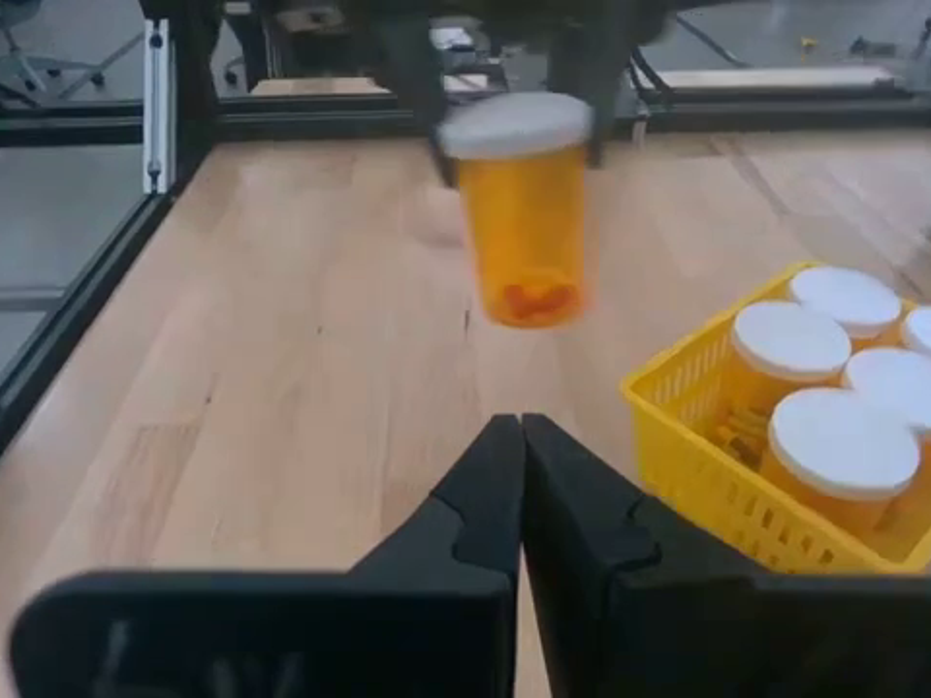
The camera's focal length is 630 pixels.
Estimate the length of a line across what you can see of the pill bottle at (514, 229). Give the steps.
True size ≈ 7.8 cm
Edges: (514, 94), (514, 326)
Size in the image = 326 − 94 = 232 px
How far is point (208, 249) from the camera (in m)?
0.458
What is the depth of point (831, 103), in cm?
62.2
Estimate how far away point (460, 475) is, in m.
0.080
